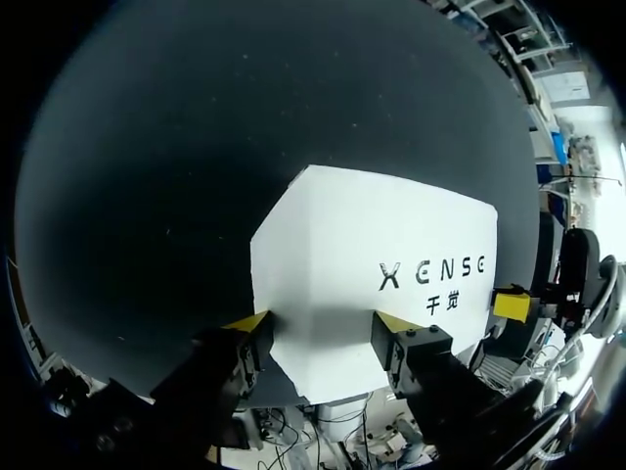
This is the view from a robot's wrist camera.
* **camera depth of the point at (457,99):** 0.18 metres
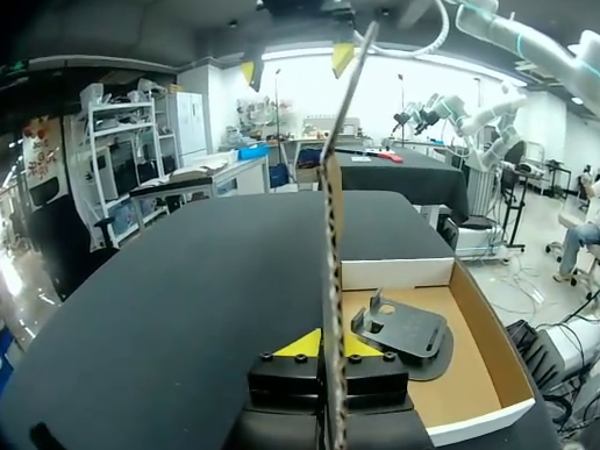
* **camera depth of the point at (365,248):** 0.38 metres
